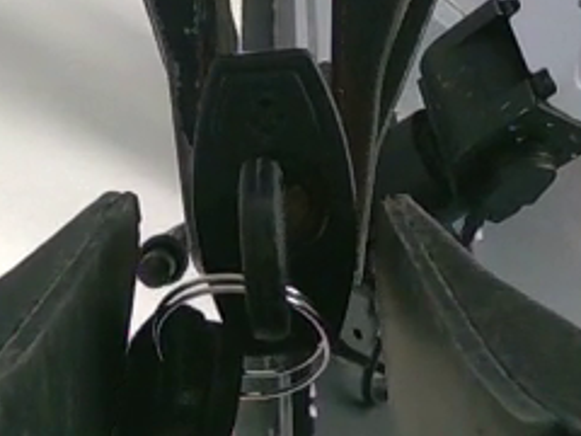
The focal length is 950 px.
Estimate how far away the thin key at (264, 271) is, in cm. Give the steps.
Physical size ≈ 2.4 cm
Opposite edges: (260, 158), (267, 340)
Size in pixels = √((267 − 260)² + (340 − 158)²) = 182 px
Depth = focal length × physical size ÷ size in pixels = 950 × 2.4 ÷ 182 = 12.5 cm
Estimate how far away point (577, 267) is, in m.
0.719
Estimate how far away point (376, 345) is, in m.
0.484
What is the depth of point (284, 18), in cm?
62.8
